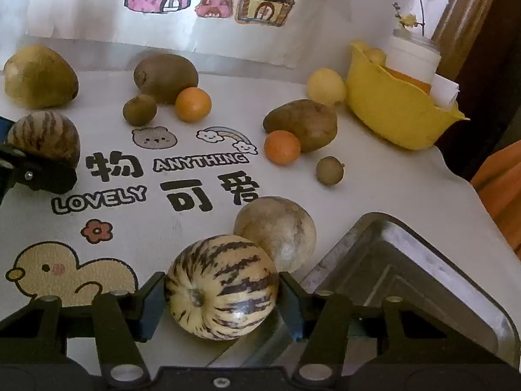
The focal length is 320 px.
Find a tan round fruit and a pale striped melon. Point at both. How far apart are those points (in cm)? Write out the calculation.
Tan round fruit: at (275, 231), depth ≈ 17.9 cm
Pale striped melon: at (221, 288), depth ≈ 11.8 cm
Gap in the image plane ≈ 3.5 cm
Depth gap = 17.9 - 11.8 = 6.1 cm
Distance = √(gap in the image plane² + depth gap²) = √(3.5² + 6.1²) = 7.0 cm
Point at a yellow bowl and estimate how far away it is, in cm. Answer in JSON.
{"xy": [395, 108], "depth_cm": 37.4}
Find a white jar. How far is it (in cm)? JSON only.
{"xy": [413, 56], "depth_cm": 35.6}
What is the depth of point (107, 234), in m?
0.186
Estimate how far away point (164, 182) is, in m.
0.233
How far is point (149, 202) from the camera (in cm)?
21.5
